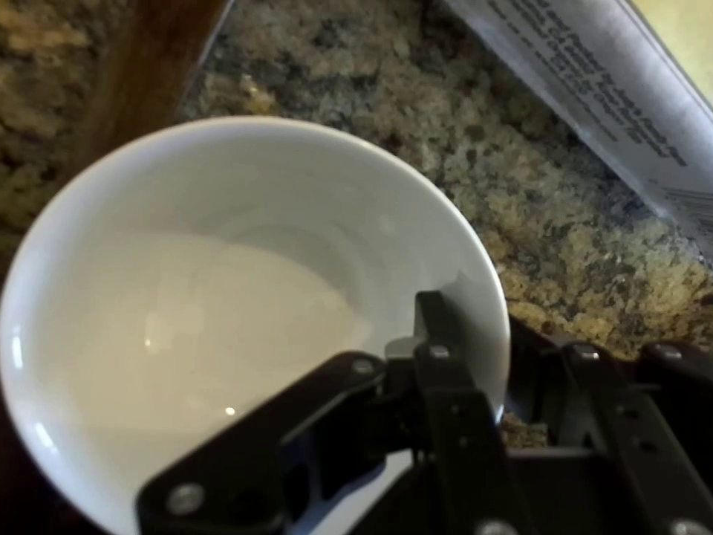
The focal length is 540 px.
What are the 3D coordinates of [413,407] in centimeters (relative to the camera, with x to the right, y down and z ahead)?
(1.3, 3.1, 12.1)

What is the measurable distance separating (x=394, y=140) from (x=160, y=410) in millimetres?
117

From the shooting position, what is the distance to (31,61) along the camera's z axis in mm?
151

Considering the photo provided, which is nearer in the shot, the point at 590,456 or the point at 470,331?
the point at 590,456

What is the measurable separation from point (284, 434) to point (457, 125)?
13.6cm

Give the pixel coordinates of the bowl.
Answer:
[218,297]

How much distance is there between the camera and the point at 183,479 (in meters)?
0.087

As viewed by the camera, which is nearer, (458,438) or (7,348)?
(458,438)

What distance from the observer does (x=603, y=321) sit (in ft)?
0.854

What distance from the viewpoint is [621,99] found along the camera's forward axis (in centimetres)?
14.3

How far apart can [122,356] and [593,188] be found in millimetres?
187

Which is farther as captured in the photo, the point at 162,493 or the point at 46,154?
the point at 46,154

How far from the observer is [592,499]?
8.4 cm

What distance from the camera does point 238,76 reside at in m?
0.168

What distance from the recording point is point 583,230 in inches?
9.16

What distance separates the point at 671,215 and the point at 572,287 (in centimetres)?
6.3

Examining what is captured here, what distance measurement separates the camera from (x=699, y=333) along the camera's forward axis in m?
0.282

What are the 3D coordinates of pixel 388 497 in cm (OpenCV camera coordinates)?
(0.5, 3.6, 8.6)
